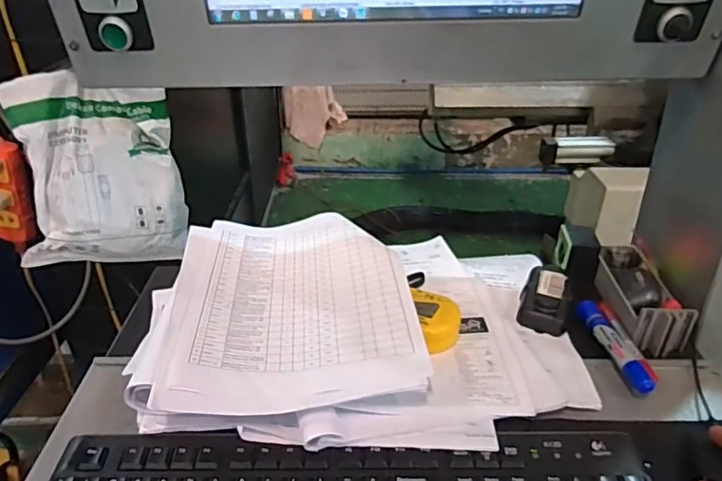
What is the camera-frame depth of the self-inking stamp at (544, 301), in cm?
58.7
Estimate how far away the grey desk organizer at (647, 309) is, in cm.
57.7
